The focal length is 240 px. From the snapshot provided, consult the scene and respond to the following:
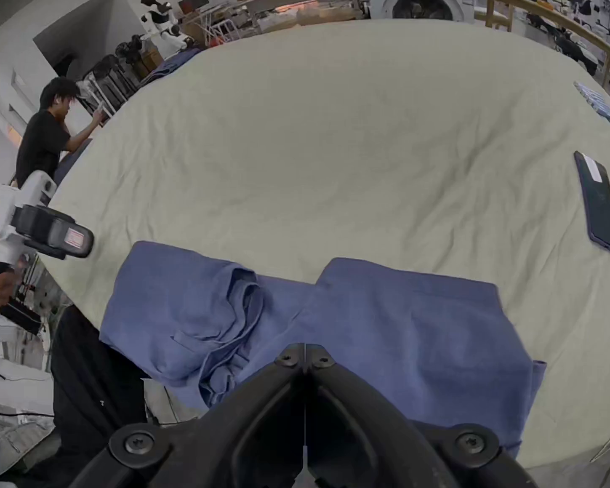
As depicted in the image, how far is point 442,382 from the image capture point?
15.2cm

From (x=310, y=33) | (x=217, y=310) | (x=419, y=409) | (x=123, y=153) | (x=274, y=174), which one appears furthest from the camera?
(x=310, y=33)

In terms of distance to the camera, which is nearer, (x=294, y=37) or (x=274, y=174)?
(x=274, y=174)

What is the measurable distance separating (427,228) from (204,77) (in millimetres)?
769

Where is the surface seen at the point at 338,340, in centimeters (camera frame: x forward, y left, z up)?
(18.2, -2.7, -7.8)

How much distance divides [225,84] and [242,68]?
0.097 metres

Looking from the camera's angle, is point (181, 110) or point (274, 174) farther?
point (181, 110)

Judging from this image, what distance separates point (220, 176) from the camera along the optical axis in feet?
1.104

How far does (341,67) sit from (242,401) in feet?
1.841

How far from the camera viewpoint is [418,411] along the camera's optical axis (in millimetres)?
147

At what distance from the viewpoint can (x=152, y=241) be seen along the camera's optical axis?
1.033 feet

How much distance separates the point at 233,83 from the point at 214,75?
16.0 cm

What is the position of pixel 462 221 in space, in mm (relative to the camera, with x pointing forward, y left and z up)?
(212, -163, 23)

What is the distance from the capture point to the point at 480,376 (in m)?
0.143

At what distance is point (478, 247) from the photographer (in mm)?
196

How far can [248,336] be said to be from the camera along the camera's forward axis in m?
0.207

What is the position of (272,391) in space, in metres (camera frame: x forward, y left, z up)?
(0.067, 0.010, -0.047)

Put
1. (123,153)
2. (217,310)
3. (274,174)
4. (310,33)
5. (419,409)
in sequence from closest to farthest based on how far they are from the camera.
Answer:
(419,409) < (217,310) < (274,174) < (123,153) < (310,33)

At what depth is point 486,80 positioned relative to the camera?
30.4 cm

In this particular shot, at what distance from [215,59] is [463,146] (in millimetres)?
902

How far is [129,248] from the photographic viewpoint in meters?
0.324

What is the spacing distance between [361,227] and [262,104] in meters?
0.333
